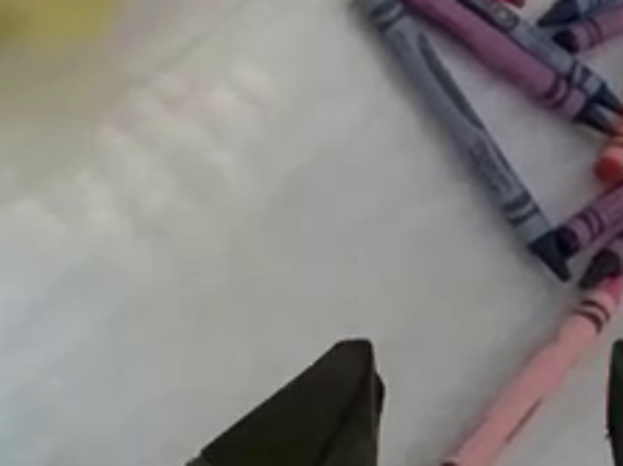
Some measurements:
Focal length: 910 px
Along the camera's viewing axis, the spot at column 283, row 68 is 22.4 centimetres out.
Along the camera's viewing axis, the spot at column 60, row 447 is 17.1 centimetres out.
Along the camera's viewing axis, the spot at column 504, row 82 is 25.3 centimetres out.
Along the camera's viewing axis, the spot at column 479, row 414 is 21.1 centimetres out.
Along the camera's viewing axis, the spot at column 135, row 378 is 18.2 centimetres out.
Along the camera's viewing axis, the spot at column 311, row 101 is 22.4 centimetres out.
